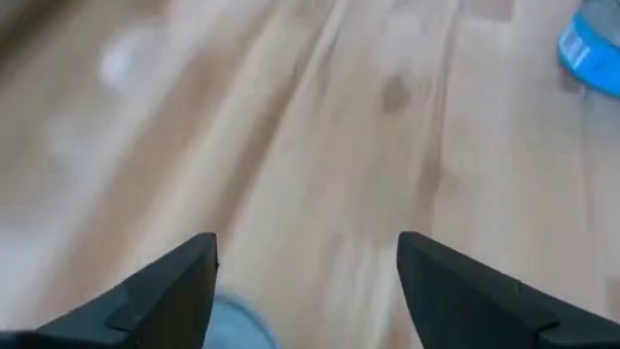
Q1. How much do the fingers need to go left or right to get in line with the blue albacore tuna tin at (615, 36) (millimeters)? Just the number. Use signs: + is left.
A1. -191

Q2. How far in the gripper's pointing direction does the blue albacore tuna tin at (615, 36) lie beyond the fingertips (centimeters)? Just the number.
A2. 15.5

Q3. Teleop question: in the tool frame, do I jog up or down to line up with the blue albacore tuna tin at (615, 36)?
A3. up

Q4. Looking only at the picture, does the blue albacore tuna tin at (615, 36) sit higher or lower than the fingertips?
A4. higher

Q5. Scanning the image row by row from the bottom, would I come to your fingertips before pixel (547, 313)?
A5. no

